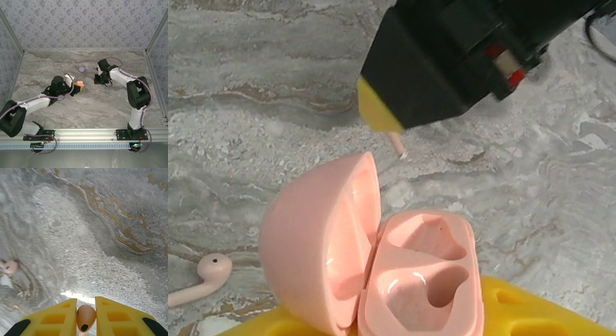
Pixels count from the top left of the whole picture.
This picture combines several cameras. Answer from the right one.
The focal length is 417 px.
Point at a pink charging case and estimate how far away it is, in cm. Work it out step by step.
Position in the image: (422, 303)
Edges: (266, 278), (479, 278)
Size in pixels = 479 - 266 = 213 px
Actual size ≈ 3.6 cm
Distance from the camera = focal length · actual size / size in pixels = 417 · 3.6 / 213 = 7.0 cm
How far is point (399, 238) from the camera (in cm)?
9.0
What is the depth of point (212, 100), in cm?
26.3
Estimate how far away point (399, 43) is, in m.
0.19
